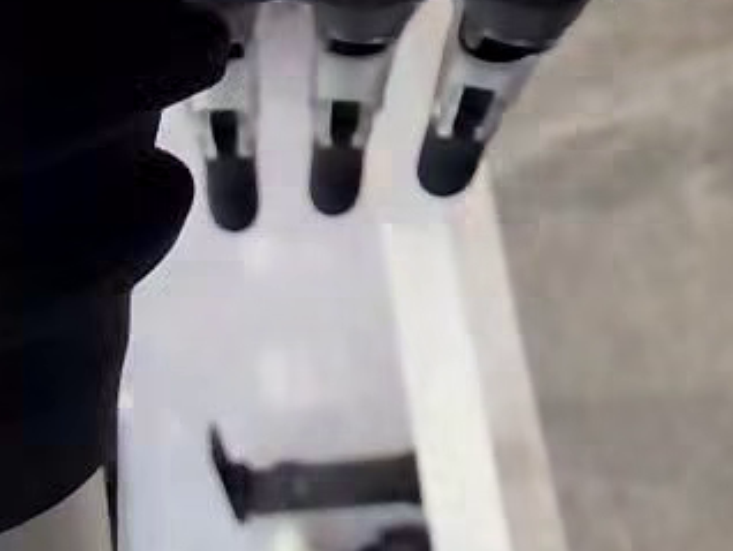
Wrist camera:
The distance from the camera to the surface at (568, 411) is 22.5 cm.
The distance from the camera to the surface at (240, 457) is 67.7 cm.
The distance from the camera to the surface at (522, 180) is 24.8 cm.
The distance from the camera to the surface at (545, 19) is 11.3 cm.
